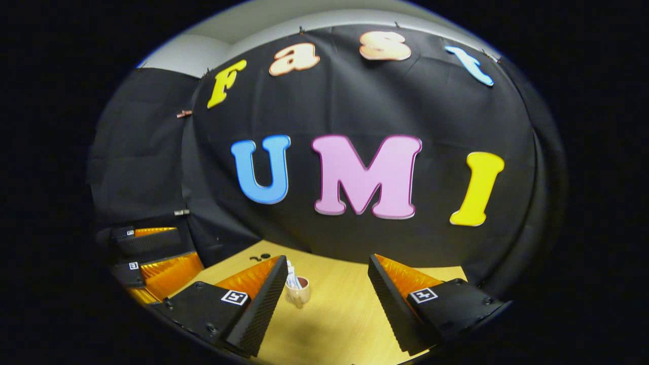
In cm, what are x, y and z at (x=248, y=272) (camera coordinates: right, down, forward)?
(-6.1, 7.7, 10.2)

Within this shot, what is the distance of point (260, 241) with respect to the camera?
88.7 centimetres

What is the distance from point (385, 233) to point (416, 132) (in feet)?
1.398

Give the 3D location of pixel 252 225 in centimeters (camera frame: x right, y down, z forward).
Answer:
(-39.2, 23.7, 79.9)

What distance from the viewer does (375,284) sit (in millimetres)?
112

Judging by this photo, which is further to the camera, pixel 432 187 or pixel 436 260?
pixel 436 260

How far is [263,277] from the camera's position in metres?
0.099

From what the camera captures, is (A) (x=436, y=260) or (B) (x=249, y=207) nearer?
(A) (x=436, y=260)

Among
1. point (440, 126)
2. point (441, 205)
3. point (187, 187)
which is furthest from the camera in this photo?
point (187, 187)

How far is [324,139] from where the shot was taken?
537 millimetres

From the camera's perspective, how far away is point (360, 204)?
1.804 ft

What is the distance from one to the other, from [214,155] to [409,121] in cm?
89.4

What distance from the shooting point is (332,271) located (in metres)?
0.631

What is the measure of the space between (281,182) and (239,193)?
271 mm

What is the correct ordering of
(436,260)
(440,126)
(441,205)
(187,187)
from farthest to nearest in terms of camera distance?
(187,187) > (436,260) > (441,205) > (440,126)

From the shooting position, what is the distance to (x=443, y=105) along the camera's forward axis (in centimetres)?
38.6

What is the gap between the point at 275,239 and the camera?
2.678ft

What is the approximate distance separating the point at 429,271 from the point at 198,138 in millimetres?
1447

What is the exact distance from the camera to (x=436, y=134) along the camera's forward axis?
42.3 centimetres

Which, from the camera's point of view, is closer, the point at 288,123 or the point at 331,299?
the point at 331,299

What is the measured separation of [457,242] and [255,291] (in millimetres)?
715

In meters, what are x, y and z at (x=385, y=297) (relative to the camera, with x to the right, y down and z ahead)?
(0.043, 0.088, 0.084)

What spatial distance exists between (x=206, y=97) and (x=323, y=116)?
78.9cm
